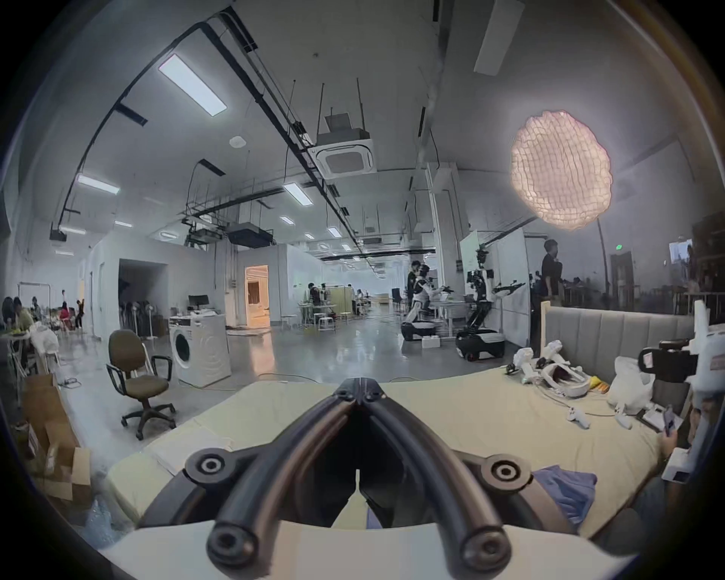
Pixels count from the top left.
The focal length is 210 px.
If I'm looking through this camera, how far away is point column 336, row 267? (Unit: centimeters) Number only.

806.6

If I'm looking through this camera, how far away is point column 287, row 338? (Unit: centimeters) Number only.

531.3

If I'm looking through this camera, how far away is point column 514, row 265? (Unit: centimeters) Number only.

271.5

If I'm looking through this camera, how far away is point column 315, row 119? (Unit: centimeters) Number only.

394.5

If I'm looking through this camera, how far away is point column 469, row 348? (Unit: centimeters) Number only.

257.8

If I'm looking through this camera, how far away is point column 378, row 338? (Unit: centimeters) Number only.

475.0

